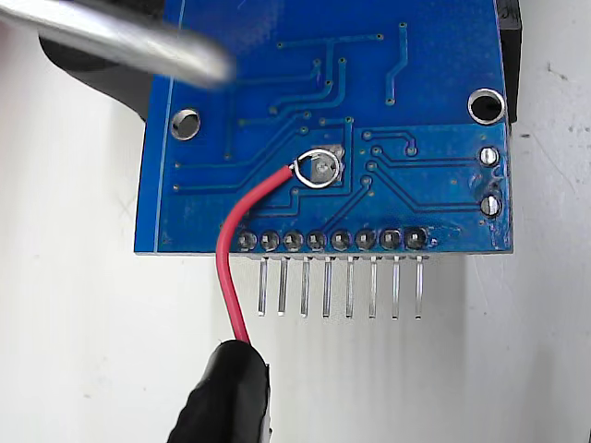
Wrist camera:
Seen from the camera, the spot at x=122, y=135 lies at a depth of 24.7 centimeters.
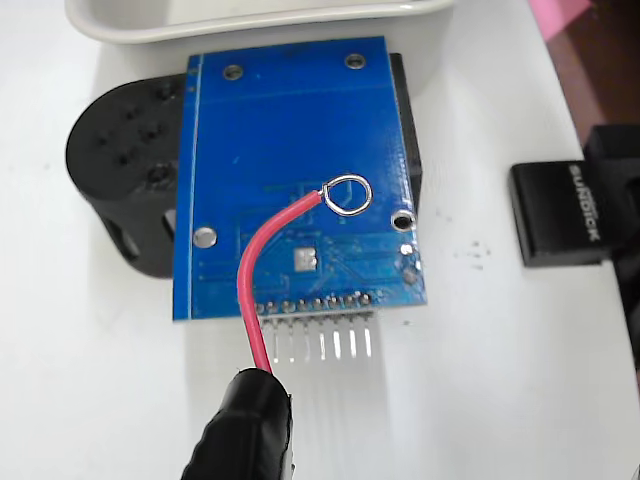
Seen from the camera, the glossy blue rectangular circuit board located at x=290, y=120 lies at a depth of 27.2 centimeters.
